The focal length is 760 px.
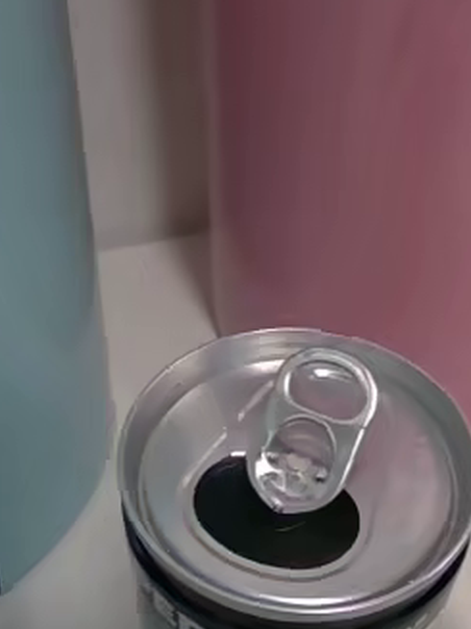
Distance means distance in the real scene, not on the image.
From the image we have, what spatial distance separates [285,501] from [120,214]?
0.767 feet

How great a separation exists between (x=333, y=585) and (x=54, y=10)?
12.1cm

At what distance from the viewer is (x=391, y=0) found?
15.6 centimetres

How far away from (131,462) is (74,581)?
113 millimetres

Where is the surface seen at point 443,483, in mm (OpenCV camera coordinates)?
(29, 24, 105)

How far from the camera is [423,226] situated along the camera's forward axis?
0.606 ft

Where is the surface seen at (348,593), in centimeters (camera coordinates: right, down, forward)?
(1.4, 3.5, 9.3)

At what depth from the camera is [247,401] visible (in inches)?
4.57

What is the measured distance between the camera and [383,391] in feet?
0.382

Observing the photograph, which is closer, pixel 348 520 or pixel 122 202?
pixel 348 520

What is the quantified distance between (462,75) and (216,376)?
0.089m

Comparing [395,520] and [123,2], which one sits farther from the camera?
[123,2]

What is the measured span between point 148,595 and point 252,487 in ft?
0.069

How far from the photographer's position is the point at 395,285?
0.652ft

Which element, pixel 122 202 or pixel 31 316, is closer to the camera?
pixel 31 316

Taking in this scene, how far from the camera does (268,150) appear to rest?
0.659ft

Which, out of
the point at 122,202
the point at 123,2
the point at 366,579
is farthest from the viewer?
the point at 122,202

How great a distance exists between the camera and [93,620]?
196 millimetres

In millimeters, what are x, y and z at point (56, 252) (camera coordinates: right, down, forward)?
(-40, -14, 173)

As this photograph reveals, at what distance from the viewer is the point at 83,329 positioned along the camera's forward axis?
0.645 ft

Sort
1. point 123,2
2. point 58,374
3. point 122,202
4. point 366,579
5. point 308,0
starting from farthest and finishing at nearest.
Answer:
1. point 122,202
2. point 123,2
3. point 58,374
4. point 308,0
5. point 366,579

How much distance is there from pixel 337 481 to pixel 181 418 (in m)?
0.025

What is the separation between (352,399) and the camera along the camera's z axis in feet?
0.376
